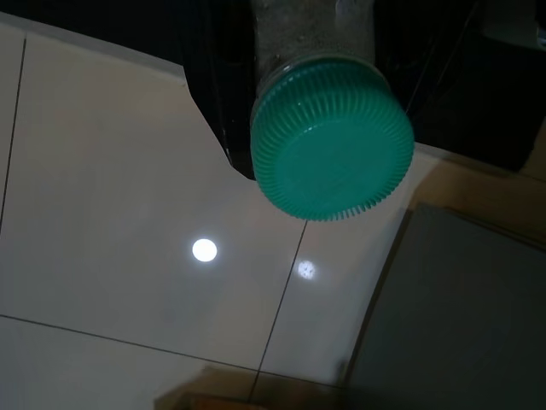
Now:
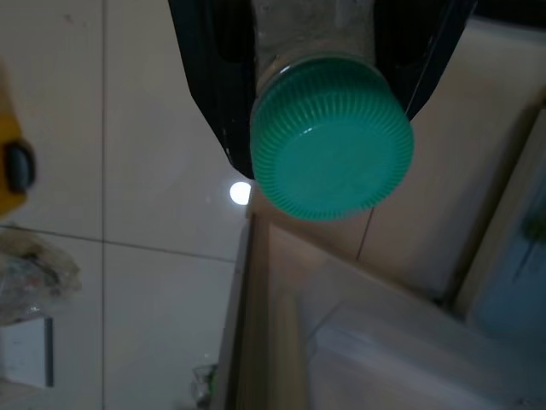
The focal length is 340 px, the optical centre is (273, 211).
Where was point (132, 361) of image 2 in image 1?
out of view
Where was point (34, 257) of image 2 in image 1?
out of view
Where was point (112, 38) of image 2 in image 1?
[2, 107]
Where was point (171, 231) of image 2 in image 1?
[53, 308]
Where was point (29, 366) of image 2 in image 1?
out of view
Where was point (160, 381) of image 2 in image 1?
out of view
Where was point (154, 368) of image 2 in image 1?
out of view
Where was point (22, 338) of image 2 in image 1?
out of view
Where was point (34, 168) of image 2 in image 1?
out of view
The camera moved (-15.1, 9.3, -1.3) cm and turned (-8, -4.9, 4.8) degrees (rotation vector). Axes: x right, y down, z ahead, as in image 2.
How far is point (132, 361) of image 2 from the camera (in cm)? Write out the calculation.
Match in image 1: out of view, so can't triangulate
Estimated depth ≈ 89.4 cm
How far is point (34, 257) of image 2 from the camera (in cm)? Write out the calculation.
Match in image 1: out of view, so can't triangulate
Estimated depth ≈ 77.7 cm
